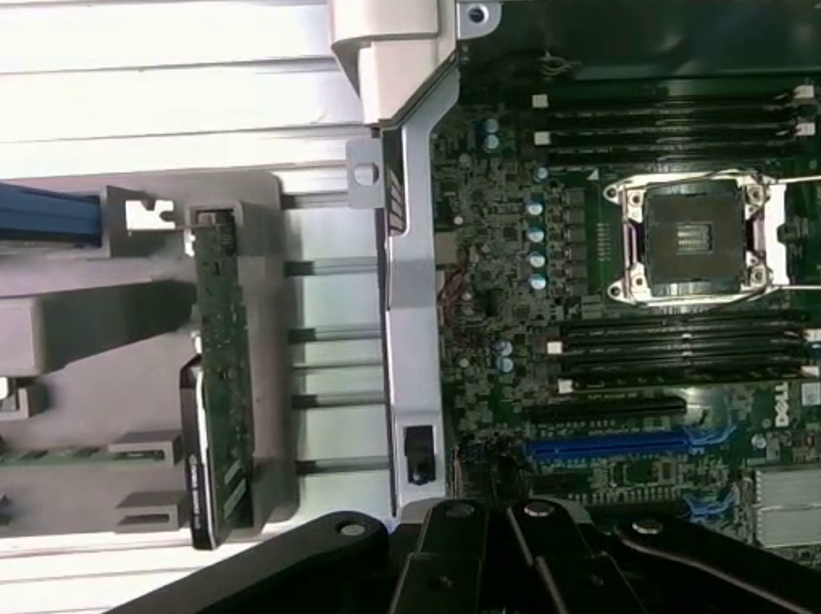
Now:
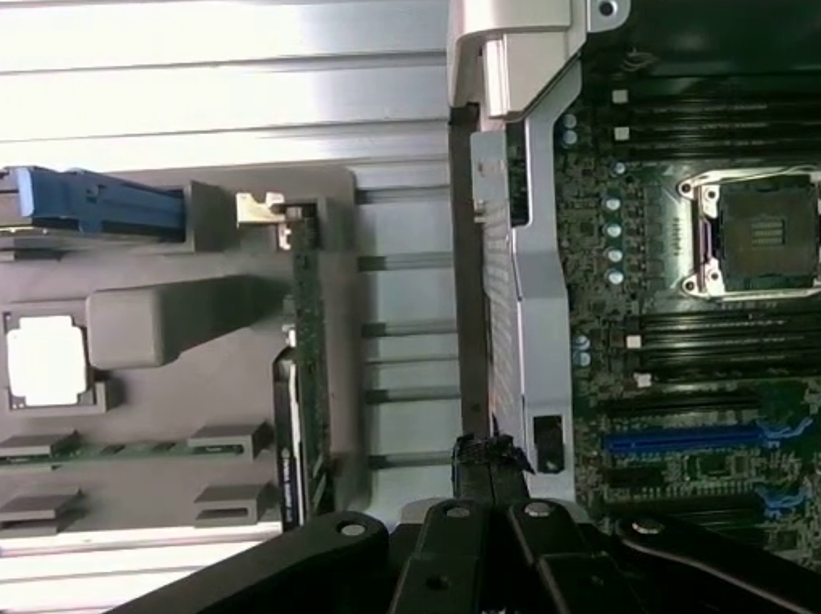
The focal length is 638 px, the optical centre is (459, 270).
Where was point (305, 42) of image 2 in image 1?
[231, 47]
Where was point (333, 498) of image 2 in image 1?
[251, 504]
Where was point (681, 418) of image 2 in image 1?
[607, 424]
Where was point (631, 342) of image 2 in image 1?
[552, 348]
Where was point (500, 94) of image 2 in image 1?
[372, 101]
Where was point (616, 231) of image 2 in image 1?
[539, 236]
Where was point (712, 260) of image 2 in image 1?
[637, 265]
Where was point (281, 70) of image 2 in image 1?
[206, 74]
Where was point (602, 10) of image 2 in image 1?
[472, 17]
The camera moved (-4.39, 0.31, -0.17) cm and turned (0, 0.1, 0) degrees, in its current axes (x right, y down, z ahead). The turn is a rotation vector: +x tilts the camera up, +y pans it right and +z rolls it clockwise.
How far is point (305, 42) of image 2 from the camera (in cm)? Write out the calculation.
Same point in image 1: (231, 47)
Lens distortion: small
Corrected for the turn = (231, 47) rotated by (0, -0.1, 0) degrees = (230, 47)
Disparity in x = 230 − 305 = -75 px
Pixels from centre = 230 − 459 = -229 px
Depth = (focal length × move right − pixels from centre × move ahead) ÷ disparity = (638 × (-4.39) − (-229) × (-0.17)) ÷ (-75) = (-2800.82 − 38.93) ÷ (-75) = -2839.75 ÷ (-75) = 37.9 cm
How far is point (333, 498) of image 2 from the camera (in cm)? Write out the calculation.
Same point in image 1: (251, 504)
Lens distortion: small
Corrected for the turn = (251, 504) rotated by (0, -0.1, 0) degrees = (250, 504)
Disparity in x = 250 − 333 = -83 px
Pixels from centre = 250 − 459 = -209 px
Depth = (focal length × move right − pixels from centre × move ahead) ÷ disparity = (638 × (-4.39) − (-209) × (-0.17)) ÷ (-83) = (-2800.82 − 35.53) ÷ (-83) = -2836.35 ÷ (-83) = 34.2 cm
